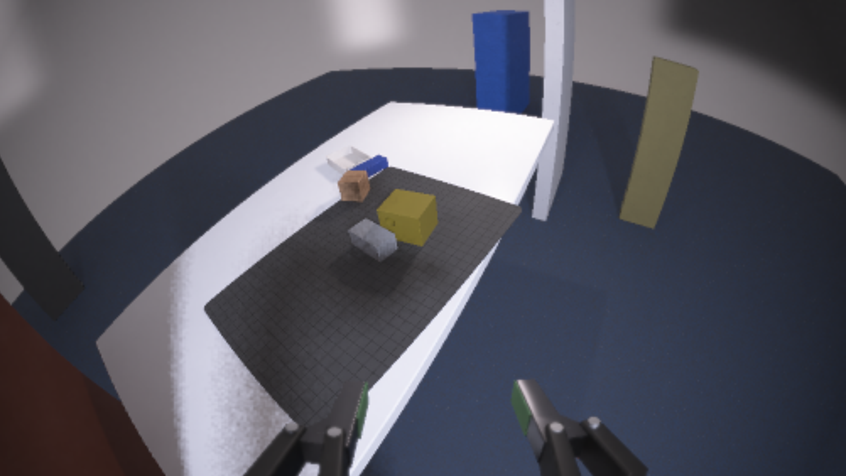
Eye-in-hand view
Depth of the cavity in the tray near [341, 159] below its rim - 0.7 inches
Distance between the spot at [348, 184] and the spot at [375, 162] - 4.3 inches
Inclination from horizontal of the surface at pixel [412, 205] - 0 degrees
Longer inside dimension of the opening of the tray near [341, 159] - 3.8 inches
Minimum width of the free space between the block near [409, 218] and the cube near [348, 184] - 3.4 inches
